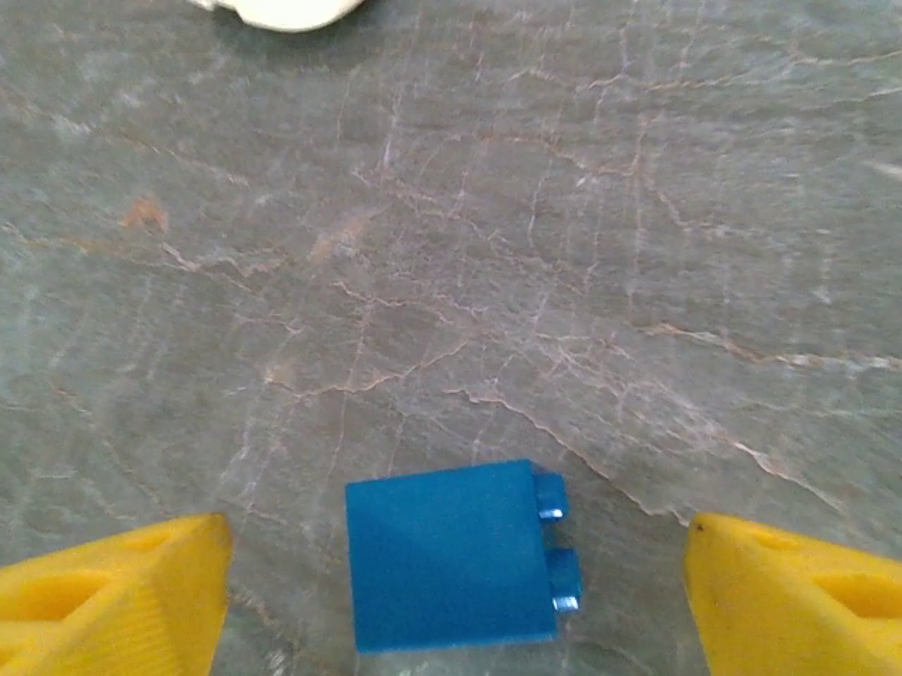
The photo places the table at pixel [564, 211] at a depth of 15.1 cm.
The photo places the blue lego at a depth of 10.3 cm.
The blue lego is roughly 4.3 cm across.
